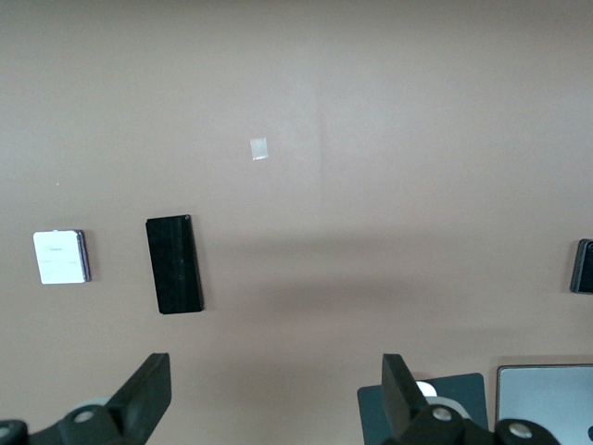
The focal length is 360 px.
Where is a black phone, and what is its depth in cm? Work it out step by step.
Position in the image: (173, 255)
Edges: (168, 217), (182, 312)
Size in the image = √((182 − 168)² + (312 − 217)²) = 96 px
Real size ≈ 15.5 cm
Depth = focal length × real size ÷ size in the image = 360 × 15.5 ÷ 96 = 58.1 cm
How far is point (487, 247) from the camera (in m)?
0.548
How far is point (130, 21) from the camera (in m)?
0.520
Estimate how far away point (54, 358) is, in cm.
60.7
